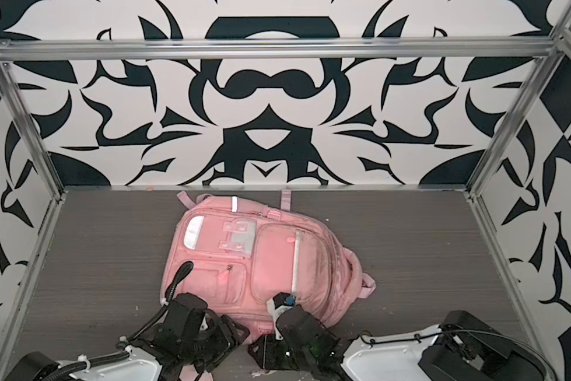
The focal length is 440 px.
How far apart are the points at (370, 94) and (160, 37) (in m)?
0.507
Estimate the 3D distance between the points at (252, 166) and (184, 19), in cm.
43.2
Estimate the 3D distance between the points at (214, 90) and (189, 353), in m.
0.630
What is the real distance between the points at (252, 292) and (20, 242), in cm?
63.7
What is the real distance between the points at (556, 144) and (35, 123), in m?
1.227
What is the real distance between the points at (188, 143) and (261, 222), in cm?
28.8
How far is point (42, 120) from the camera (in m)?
1.127
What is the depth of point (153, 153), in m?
1.193
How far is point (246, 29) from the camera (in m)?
0.946
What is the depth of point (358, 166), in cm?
124.0
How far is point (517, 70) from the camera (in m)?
1.012
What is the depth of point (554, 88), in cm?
101.0
